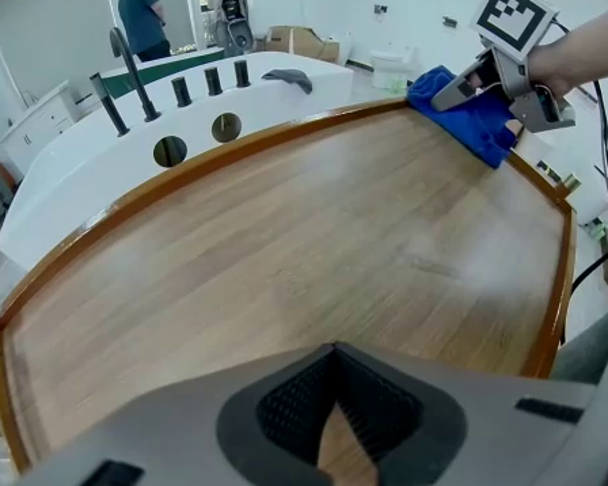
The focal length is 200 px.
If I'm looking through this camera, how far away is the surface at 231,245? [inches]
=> Approx. 5.4 inches.
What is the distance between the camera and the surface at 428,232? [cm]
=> Approx. 14.3 centimetres.
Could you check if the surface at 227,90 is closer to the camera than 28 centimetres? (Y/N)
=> N.
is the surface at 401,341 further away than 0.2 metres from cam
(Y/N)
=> N.
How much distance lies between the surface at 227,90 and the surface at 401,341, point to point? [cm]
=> Approx. 79.7 centimetres.
